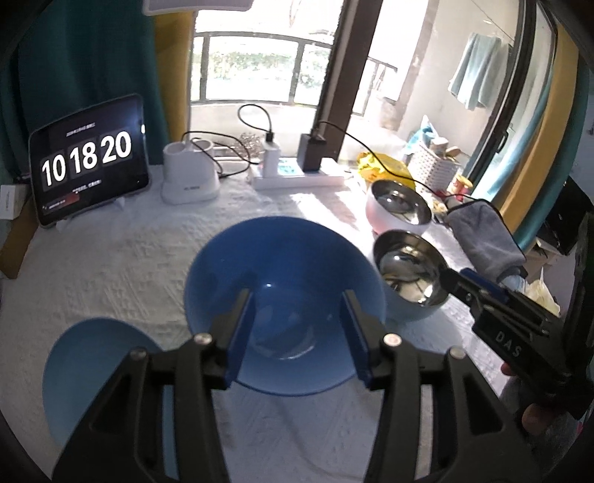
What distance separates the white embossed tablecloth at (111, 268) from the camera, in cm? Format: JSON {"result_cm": 22.7}
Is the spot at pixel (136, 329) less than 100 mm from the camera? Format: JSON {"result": false}
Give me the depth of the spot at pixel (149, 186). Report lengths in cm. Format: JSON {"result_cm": 34.4}
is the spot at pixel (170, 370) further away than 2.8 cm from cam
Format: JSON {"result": true}
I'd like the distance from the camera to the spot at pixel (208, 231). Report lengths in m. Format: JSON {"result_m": 0.307}
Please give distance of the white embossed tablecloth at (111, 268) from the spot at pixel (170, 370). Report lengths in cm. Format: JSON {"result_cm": 25.6}
